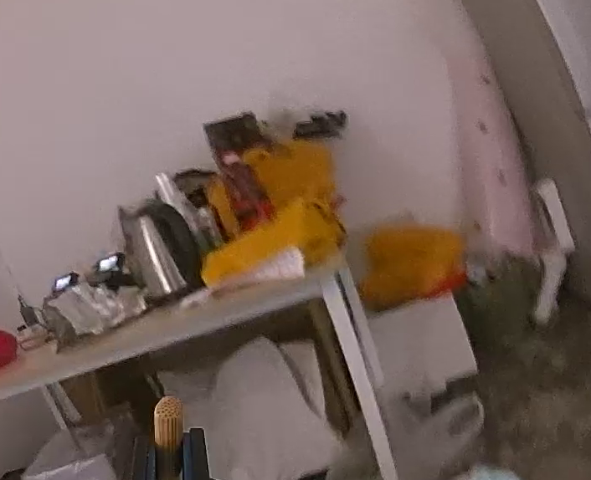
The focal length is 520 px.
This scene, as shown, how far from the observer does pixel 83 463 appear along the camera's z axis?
1.159 metres

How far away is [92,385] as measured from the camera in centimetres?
170.5

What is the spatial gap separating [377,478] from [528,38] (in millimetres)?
1473

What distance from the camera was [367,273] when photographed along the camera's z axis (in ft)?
6.477

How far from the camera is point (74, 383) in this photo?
1.750 meters

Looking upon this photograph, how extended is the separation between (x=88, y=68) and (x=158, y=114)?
420 mm

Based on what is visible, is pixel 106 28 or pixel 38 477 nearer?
pixel 38 477

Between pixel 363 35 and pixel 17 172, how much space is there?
1.720m

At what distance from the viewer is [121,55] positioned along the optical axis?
2113mm

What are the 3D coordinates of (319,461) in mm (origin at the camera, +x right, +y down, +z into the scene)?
(91, 652, 1444)

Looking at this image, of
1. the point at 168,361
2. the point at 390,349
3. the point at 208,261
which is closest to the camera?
the point at 208,261

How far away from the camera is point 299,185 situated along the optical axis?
65.33 inches

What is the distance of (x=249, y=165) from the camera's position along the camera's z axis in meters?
1.393

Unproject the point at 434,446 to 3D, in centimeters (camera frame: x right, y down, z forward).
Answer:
(33.1, 44.3, 106.2)

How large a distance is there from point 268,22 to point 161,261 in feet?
4.545

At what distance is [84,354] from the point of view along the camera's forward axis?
3.052 ft

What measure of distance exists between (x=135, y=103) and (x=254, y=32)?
60.7cm

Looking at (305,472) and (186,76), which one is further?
(186,76)

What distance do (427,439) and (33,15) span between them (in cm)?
242.4

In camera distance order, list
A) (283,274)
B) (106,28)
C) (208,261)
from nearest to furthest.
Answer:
(283,274) < (208,261) < (106,28)

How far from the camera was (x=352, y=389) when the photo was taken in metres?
1.645

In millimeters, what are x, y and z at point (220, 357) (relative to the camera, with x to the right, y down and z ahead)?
(-249, 395, 1688)

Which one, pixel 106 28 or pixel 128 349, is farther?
pixel 106 28
